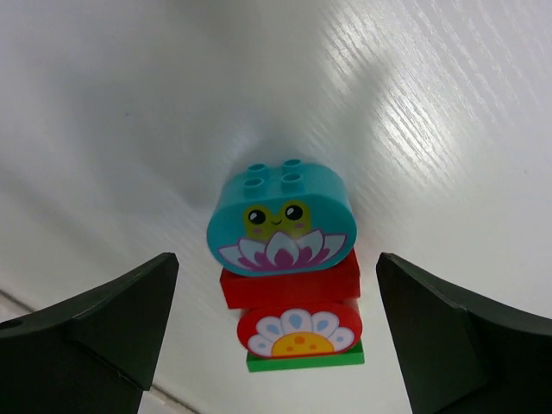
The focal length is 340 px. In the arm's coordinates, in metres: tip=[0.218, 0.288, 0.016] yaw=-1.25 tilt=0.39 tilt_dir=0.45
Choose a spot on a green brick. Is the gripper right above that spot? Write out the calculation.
Green brick: at (354, 357)
Where the gripper would land: (275, 260)
Offset right in the picture ≈ 0.040 m
Offset up in the picture ≈ -0.060 m
Picture right, in the arm's axes = (cos(yaw), sin(yaw)) = (cos(-1.25), sin(-1.25)) = (0.315, -0.949)
Picture up, in the arm's axes = (-sin(yaw), cos(yaw)) = (0.949, 0.315)
Move = offset right * picture right + offset up * picture up = 0.040 * (0.315, -0.949) + (-0.060) * (0.949, 0.315) = (-0.044, -0.057) m
Goal = tip + move = (0.218, 0.288) + (-0.044, -0.057) = (0.174, 0.231) m
Distance to move = sqrt((-0.044)^2 + (-0.057)^2) = 0.072 m
Lined up (within 0.02 m)? 0.072 >= 0.02, so no
